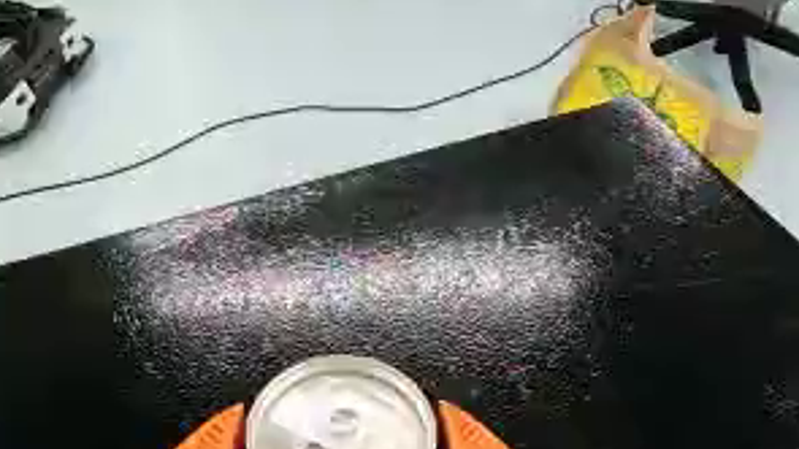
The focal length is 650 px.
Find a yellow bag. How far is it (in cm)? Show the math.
Pixel: (618, 63)
Edge pixels: (580, 51), (760, 118)
Size in pixels = √((760 - 580)² + (118 - 51)²) = 192 px
Actual size ≈ 40.5 cm
Depth = focal length · actual size / size in pixels = 650 · 40.5 / 192 = 137.1 cm
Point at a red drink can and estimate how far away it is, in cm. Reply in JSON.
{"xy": [342, 434], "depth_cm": 18.6}
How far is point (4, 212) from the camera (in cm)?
167.7
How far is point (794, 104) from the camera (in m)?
1.70
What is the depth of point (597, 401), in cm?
30.3
